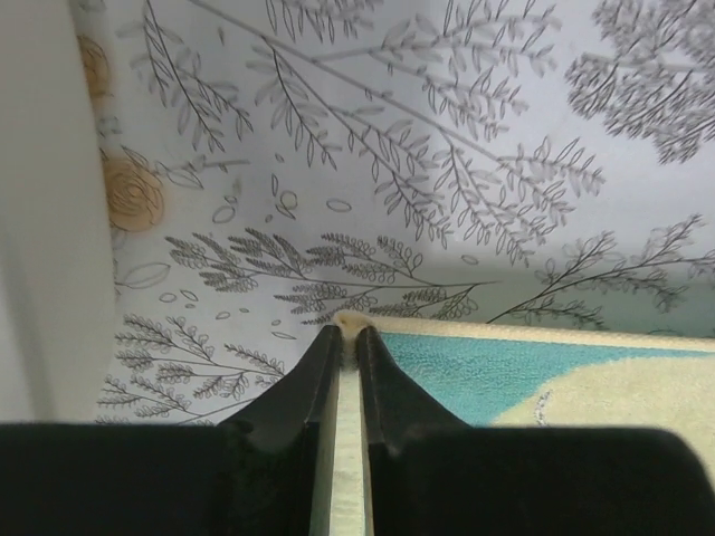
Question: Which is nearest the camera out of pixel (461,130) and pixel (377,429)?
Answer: pixel (377,429)

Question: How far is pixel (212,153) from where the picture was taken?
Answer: approximately 0.16 m

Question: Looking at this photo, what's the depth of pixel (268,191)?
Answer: approximately 0.16 m

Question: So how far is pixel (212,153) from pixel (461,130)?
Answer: approximately 0.08 m

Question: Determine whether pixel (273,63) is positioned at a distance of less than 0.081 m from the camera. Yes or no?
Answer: no

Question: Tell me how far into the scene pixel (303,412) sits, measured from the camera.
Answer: approximately 0.08 m

